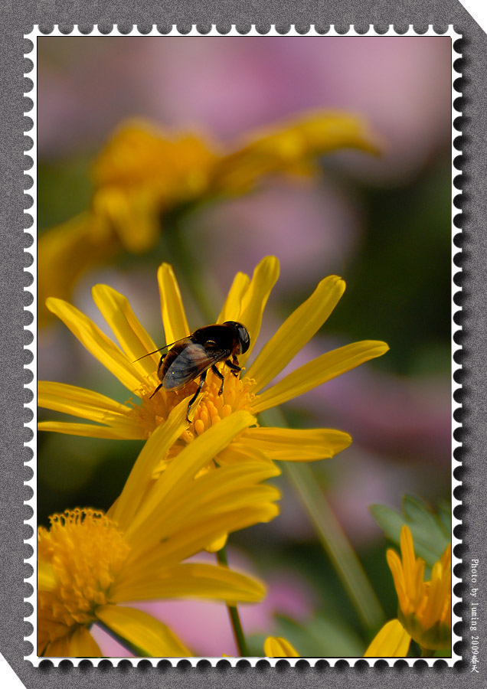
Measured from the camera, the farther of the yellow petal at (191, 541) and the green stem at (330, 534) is the green stem.
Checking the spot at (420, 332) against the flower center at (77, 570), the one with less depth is the flower center at (77, 570).
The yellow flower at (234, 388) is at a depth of 12.5 cm.
